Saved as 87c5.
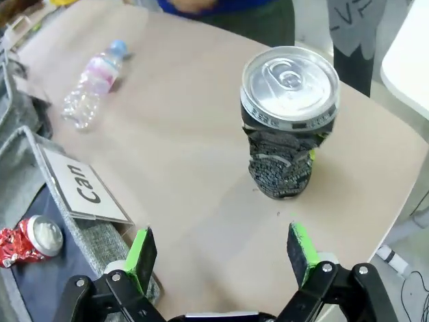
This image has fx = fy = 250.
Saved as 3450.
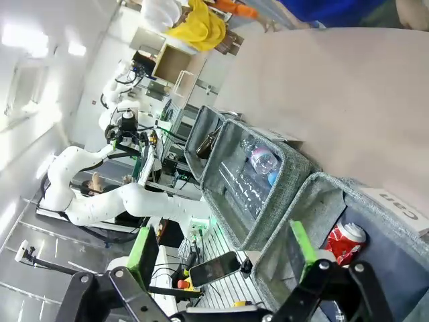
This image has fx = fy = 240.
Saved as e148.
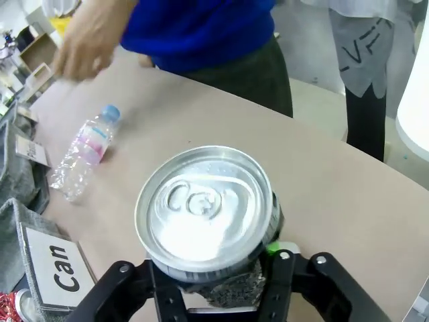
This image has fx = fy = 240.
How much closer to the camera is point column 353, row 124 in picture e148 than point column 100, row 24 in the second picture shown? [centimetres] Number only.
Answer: 307.3
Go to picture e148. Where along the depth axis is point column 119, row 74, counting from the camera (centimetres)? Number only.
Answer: 55.5
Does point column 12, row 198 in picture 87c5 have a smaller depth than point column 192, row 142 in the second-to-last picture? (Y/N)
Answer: Y.
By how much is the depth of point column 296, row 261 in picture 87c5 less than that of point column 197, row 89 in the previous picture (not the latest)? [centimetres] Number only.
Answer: 215.9
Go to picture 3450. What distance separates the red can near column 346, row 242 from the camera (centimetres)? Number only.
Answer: 30.0
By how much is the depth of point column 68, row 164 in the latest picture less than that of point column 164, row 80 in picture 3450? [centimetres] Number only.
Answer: 216.9
